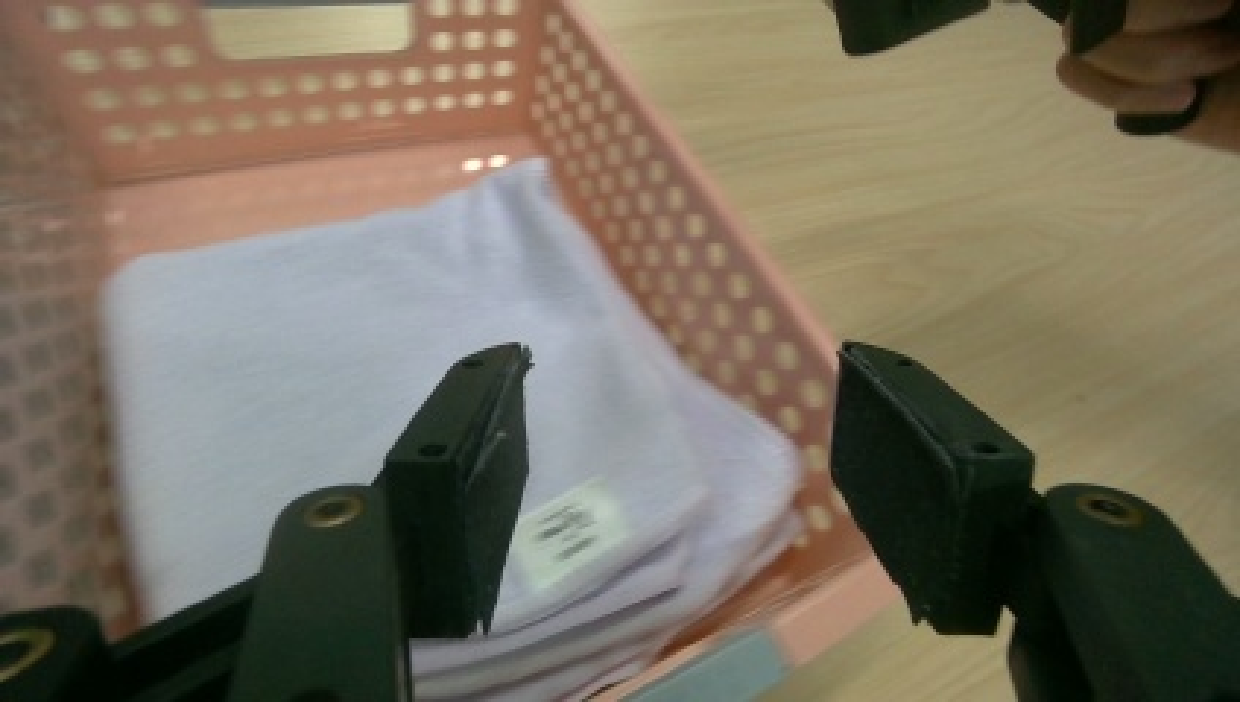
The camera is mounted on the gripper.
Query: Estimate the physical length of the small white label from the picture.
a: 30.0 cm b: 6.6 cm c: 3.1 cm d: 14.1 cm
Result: c
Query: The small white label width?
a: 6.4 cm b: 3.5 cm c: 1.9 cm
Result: c
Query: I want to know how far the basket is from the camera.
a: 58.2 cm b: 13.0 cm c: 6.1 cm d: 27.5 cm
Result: d
